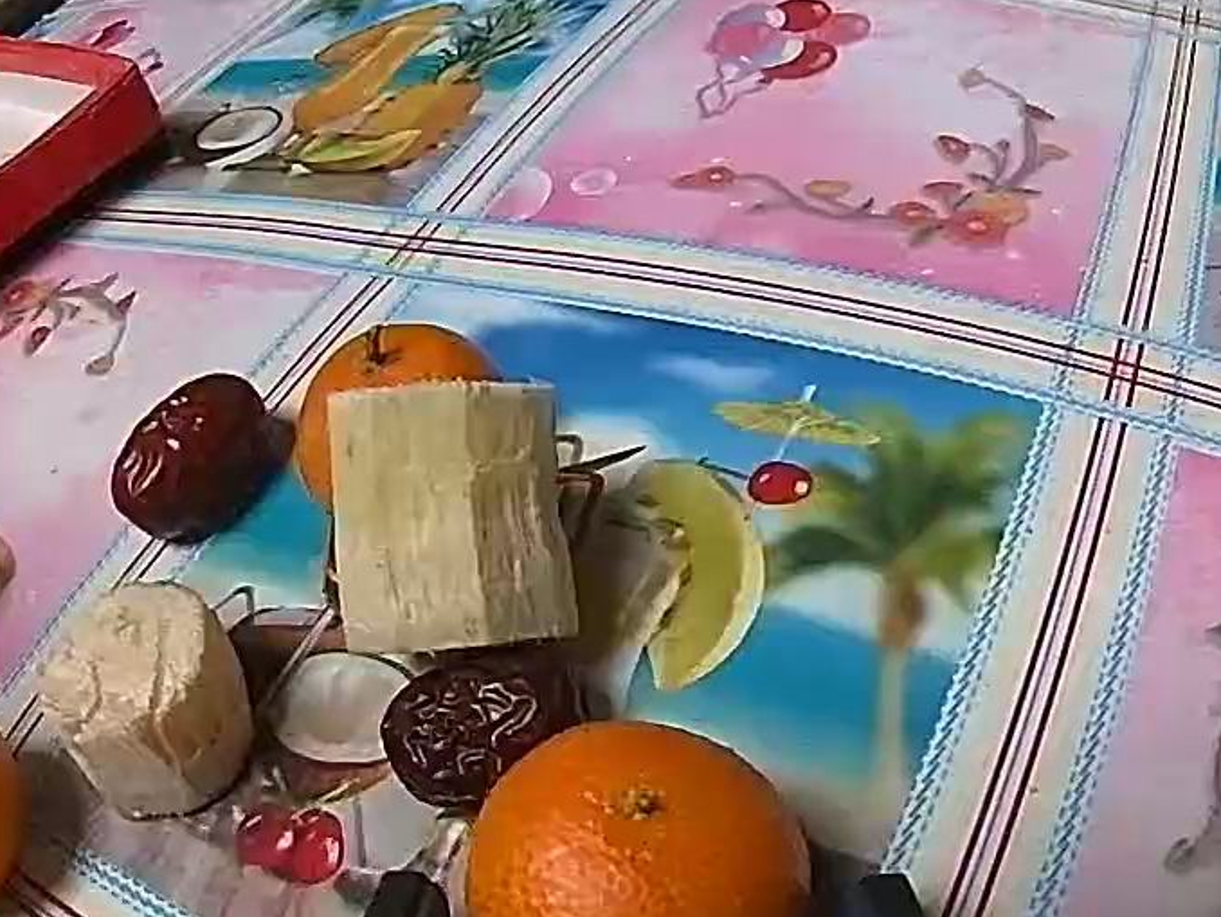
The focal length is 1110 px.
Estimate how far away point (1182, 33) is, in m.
0.238
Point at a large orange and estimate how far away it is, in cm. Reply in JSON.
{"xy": [638, 883], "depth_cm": 10.6}
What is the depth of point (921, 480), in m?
0.166
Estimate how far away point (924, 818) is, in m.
0.136
